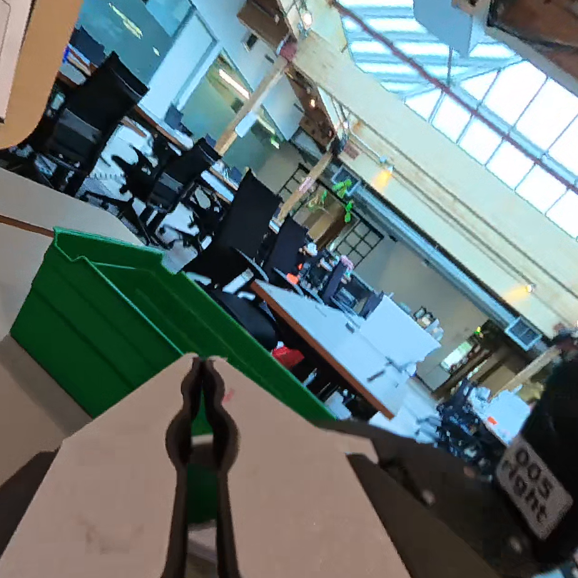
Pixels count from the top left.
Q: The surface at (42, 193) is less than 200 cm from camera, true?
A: yes
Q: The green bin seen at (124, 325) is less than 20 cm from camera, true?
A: no
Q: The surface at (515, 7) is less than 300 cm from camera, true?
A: no
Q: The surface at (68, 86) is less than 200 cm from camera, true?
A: no
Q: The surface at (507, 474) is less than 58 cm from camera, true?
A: yes
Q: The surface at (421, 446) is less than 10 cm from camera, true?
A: no
